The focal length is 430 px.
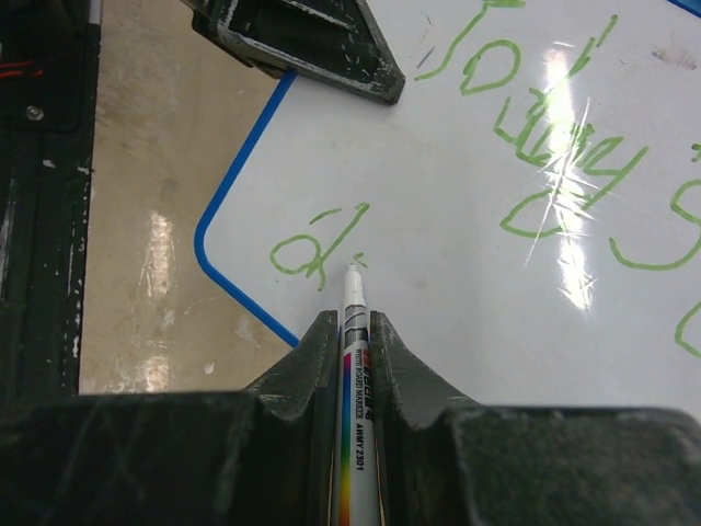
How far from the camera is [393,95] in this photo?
0.184 meters

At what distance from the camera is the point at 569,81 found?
168mm

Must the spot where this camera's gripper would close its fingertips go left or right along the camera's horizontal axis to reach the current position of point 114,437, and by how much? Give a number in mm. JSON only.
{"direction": "left", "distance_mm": 16}

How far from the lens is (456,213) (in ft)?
0.602

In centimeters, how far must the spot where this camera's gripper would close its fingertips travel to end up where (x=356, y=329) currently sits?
1.3

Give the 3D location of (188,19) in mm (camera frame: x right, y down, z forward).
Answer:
(-191, -281, 477)

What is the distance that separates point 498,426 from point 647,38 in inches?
7.26

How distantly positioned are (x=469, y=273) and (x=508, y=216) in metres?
0.028

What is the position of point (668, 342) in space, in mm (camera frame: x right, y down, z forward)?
(119, 28, 164)

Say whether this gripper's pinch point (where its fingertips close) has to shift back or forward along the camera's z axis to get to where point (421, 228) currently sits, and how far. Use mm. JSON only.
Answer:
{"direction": "forward", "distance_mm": 39}

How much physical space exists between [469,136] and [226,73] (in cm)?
38.1

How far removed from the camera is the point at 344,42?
184mm

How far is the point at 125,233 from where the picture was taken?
0.404m

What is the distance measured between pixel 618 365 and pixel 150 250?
38.6 cm

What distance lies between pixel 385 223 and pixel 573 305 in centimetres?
8.5

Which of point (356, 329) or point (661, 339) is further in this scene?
point (661, 339)

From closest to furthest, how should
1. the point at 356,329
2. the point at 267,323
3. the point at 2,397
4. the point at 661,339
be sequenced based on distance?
the point at 356,329 < the point at 661,339 < the point at 267,323 < the point at 2,397

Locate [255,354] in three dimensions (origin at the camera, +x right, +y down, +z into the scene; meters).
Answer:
(-0.096, 0.078, 0.399)

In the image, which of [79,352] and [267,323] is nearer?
[267,323]

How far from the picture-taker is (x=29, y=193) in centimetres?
39.1

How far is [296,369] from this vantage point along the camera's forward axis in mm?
92

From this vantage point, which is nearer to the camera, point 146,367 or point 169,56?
point 146,367

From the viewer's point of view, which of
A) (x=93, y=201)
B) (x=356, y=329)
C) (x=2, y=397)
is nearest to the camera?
(x=356, y=329)

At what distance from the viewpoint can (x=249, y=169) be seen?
0.696 feet

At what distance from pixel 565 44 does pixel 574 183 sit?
0.055 meters

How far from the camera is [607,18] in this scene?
0.533 feet

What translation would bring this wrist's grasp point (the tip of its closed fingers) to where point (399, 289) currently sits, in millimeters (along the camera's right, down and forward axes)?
(19, -9, 43)
